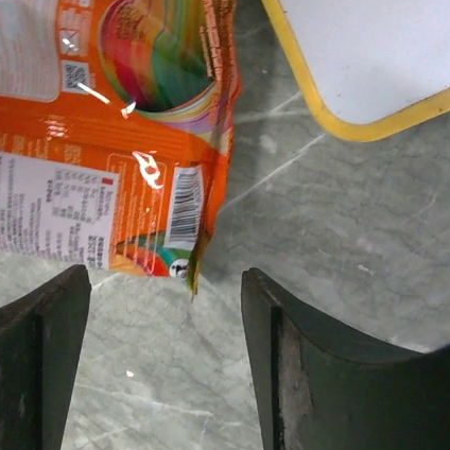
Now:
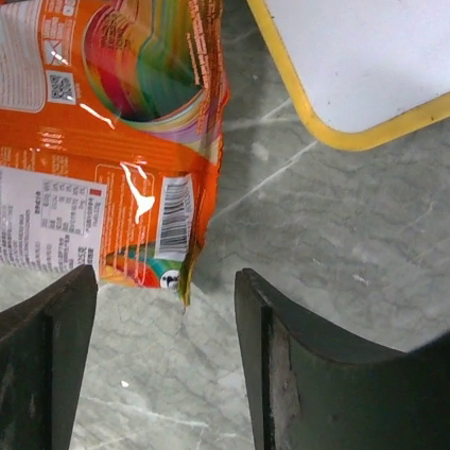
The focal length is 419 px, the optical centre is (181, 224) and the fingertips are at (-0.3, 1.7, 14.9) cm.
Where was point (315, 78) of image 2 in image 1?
[326, 70]
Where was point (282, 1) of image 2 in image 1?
out of view
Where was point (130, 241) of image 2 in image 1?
[140, 230]
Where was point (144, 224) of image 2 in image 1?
[155, 213]
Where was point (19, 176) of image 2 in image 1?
[32, 165]
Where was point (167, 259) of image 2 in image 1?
[176, 248]
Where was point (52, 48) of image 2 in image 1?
[68, 38]
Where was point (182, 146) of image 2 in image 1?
[193, 137]
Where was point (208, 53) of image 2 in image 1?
[220, 46]
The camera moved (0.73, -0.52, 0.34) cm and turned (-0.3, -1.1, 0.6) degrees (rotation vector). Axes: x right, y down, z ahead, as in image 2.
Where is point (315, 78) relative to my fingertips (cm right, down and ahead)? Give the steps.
In image 1: (326, 70)
Lens distortion: small
Corrected for the turn = (326, 70) rotated by (0.3, 1.1, -0.6) degrees = (334, 65)
Parallax in x = 334 - 315 = 19 px
Pixels from centre = 334 - 181 = 153 px
Depth = (focal length * move right - pixels from centre * move ahead) / parallax = (419 * 0.73 - 153 * 0.34) / 19 = (305.87 - 52.02) / 19 = 253.85 / 19 = 13.4 cm
Right of the camera = (x - centre x) * depth / focal length = (315 - 181) * 13.4 / 419 = 4.3 cm
Down from the camera = (y - centre y) * depth / focal length = (78 - 224) * 13.4 / 419 = -4.7 cm
Offset = (right, down, depth) - fingertips = (4.3, -4.7, 13.4) - (-0.3, 1.7, 14.9) = (4.6, -6.4, -1.5) cm
Between the fingers? no
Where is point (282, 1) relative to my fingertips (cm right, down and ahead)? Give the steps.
In image 1: out of view, so can't triangulate
Estimated depth ≈ 13.6 cm
Right of the camera = (x - centre x) * depth / focal length = (282 - 181) * 13.6 / 419 = 3.3 cm
Down from the camera = (y - centre y) * depth / focal length = (1 - 224) * 13.6 / 419 = -7.2 cm
Offset = (right, down, depth) - fingertips = (3.3, -7.2, 13.6) - (-0.3, 1.7, 14.9) = (3.6, -8.9, -1.3) cm
Between the fingers? no
